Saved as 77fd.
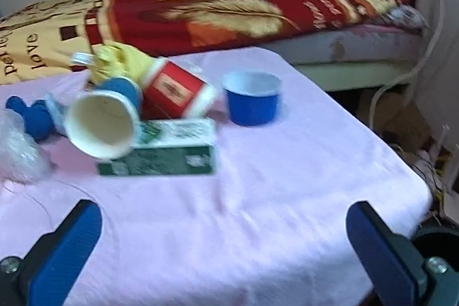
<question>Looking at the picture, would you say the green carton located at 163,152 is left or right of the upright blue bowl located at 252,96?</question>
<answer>left</answer>
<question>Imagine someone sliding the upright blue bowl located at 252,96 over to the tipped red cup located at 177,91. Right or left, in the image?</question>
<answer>left</answer>
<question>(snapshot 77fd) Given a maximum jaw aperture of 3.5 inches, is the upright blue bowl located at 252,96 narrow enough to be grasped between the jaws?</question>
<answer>Yes.</answer>
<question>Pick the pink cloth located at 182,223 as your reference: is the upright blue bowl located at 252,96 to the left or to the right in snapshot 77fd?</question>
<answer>right</answer>
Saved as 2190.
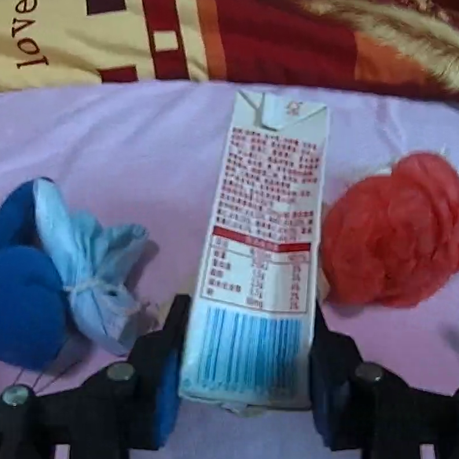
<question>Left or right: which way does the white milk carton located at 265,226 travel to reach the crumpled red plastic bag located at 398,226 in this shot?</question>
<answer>right</answer>
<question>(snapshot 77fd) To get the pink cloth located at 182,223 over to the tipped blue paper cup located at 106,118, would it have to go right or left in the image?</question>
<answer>left</answer>
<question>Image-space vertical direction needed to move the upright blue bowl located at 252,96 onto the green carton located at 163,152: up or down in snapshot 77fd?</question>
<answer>down</answer>
